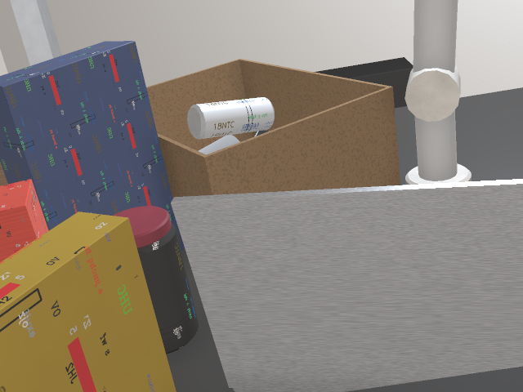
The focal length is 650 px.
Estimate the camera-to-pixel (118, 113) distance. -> 797 millimeters
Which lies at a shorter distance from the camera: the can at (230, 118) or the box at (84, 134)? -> the box
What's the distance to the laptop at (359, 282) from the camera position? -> 524 millimeters
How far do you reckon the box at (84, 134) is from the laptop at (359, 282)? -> 399 millimeters
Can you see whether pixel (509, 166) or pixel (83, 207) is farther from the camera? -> pixel (509, 166)
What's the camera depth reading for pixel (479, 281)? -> 499 millimeters
